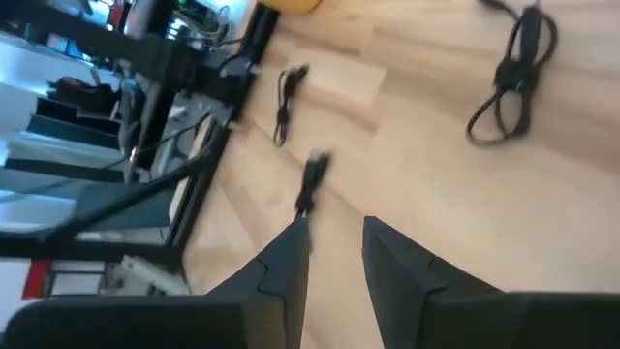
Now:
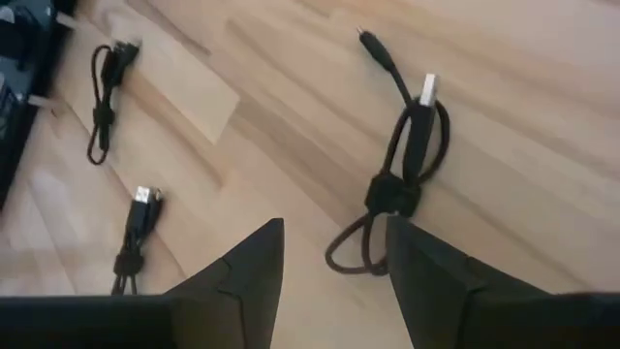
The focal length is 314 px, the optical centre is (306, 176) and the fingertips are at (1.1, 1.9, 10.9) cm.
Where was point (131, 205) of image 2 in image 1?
[304, 167]
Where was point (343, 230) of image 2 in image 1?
[477, 110]
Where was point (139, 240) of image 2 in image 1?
[310, 191]
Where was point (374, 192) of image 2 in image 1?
[499, 74]
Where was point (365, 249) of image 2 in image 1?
[499, 119]
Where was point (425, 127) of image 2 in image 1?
[534, 24]
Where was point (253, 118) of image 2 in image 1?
[398, 80]
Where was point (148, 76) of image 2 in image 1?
[314, 82]
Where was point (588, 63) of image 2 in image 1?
out of view
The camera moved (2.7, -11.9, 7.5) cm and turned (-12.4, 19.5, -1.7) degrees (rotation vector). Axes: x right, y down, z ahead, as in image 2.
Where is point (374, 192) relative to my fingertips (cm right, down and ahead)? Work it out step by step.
Same point in image 1: (499, 74)
Lens distortion: small
With the camera's turn undone = (499, 74) rotated by (12.4, -19.5, 1.7) degrees = (387, 17)
Disparity in y = 17 - 192 = -175 px
Pixels from centre = 17 - 176 = -159 px
Depth = (focal length · move down - pixels from centre · move ahead) / disparity = (314 · (-11.9) - (-159) · 7.5) / (-175) = (-3736.6 - (-1192.5)) / (-175) = -2544.1 / (-175) = 14.5 cm
Right of the camera = (x - centre x) · depth / focal length = (374 - 306) · 14.5 / 314 = 3.1 cm
Down from the camera = (y - centre y) · depth / focal length = (192 - 176) · 14.5 / 314 = 0.7 cm
Offset = (right, down, depth) - fingertips = (3.1, 0.7, 14.5) - (1.1, 1.9, 10.9) = (2.0, -1.2, 3.6) cm
Between the fingers? no
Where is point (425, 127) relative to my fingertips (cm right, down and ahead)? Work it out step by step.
Same point in image 1: (534, 24)
Lens distortion: small
With the camera's turn undone = (534, 24) rotated by (12.4, -19.5, 1.7) degrees = (421, -29)
Disparity in y = -29 - 127 = -156 px
Pixels from centre = -29 - 176 = -205 px
Depth = (focal length · move down - pixels from centre · move ahead) / disparity = (314 · (-11.9) - (-205) · 7.5) / (-156) = (-3736.6 - (-1537.5)) / (-156) = -2199.1 / (-156) = 14.1 cm
Right of the camera = (x - centre x) · depth / focal length = (425 - 306) · 14.1 / 314 = 5.3 cm
Down from the camera = (y - centre y) · depth / focal length = (127 - 176) · 14.1 / 314 = -2.2 cm
Offset = (right, down, depth) - fingertips = (5.3, -2.2, 14.1) - (1.1, 1.9, 10.9) = (4.2, -4.1, 3.2) cm
Between the fingers? no
